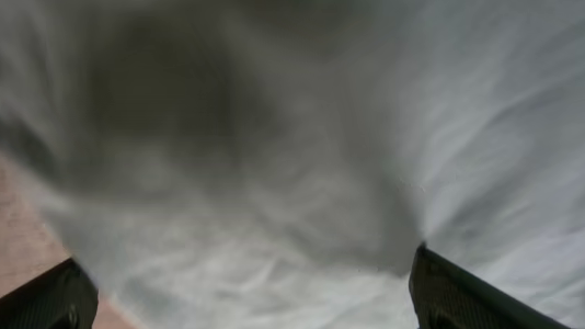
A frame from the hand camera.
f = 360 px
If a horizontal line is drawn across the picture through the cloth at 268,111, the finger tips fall below it.
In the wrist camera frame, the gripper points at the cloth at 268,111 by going up.
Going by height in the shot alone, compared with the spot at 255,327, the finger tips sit higher.
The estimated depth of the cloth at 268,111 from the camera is 7.3 centimetres.
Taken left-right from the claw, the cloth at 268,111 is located 0.4 centimetres to the right.
